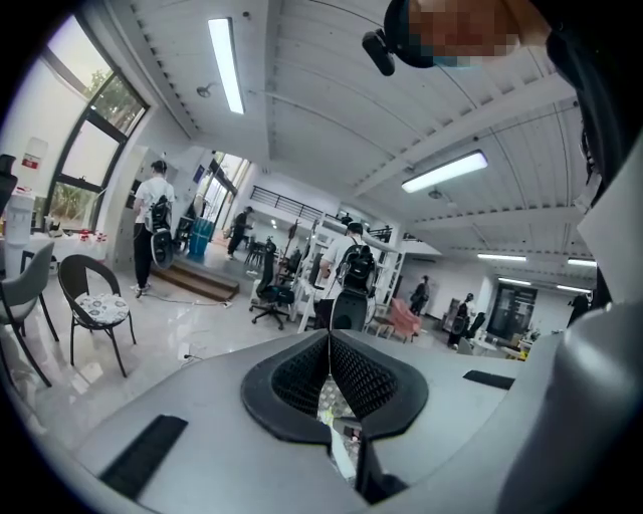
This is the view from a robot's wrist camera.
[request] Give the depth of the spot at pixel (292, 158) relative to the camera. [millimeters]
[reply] Approximately 2717 mm.
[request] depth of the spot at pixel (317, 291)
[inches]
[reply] I'd estimate 76.8 in.
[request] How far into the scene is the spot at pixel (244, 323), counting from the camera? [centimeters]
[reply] 181.5 cm or so.
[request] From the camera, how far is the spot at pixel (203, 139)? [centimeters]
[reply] Close to 223.5 cm.
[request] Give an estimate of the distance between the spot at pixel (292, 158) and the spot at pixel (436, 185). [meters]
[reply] ~2.703 m
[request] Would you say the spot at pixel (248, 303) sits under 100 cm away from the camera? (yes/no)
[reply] No
